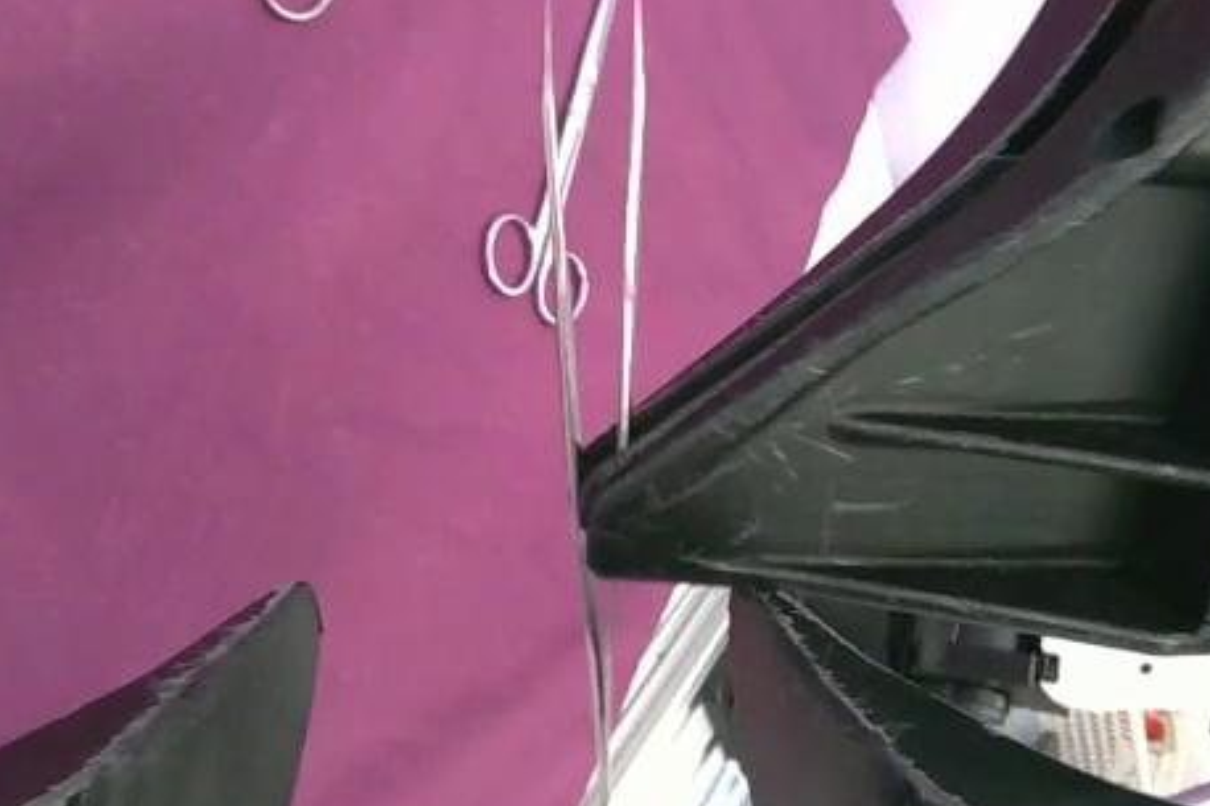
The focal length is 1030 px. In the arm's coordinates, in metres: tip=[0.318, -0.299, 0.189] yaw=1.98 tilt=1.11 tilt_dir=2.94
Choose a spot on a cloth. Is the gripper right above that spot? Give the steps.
Cloth: pixel (117, 339)
Spot straight below the gripper: (26, 505)
Offset right in the picture: about 0.024 m
Offset up in the picture: about 0.043 m
Picture right, in the arm's axes = (cos(yaw), sin(yaw)) = (cos(1.98), sin(1.98)) = (-0.398, 0.917)
Picture up, in the arm's axes = (-sin(yaw), cos(yaw)) = (-0.917, -0.398)
Move = offset right * picture right + offset up * picture up = 0.024 * (-0.398, 0.917) + 0.043 * (-0.917, -0.398) = (-0.049, 0.005) m
New position = tip + move = (0.318, -0.299) + (-0.049, 0.005) = (0.269, -0.294) m
Length of the move = sqrt((-0.049)^2 + 0.005^2) = 0.049 m
Lined up (within 0.02 m)? 0.049 >= 0.02, so no
